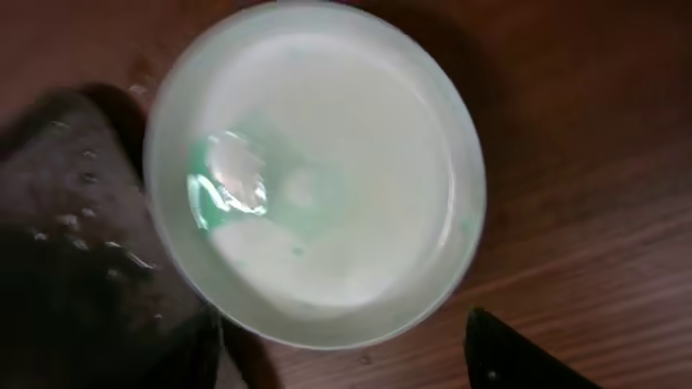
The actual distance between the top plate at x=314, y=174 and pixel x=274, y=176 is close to 3 centimeters.
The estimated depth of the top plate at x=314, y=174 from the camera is 21 centimeters.
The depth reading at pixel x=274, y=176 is 22 centimeters.
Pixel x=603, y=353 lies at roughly 19 centimeters from the camera.
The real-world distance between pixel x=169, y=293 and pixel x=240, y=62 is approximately 17 centimeters.
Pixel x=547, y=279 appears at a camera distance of 19 centimeters.
